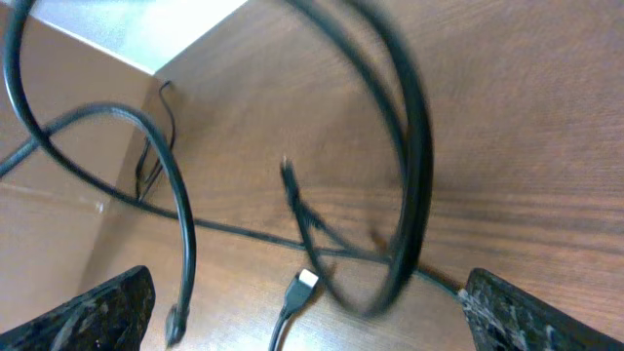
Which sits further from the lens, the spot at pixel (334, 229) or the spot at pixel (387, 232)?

spot at pixel (334, 229)

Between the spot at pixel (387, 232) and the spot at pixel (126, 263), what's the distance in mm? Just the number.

581

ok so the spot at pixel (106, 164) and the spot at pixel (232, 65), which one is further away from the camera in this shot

spot at pixel (106, 164)

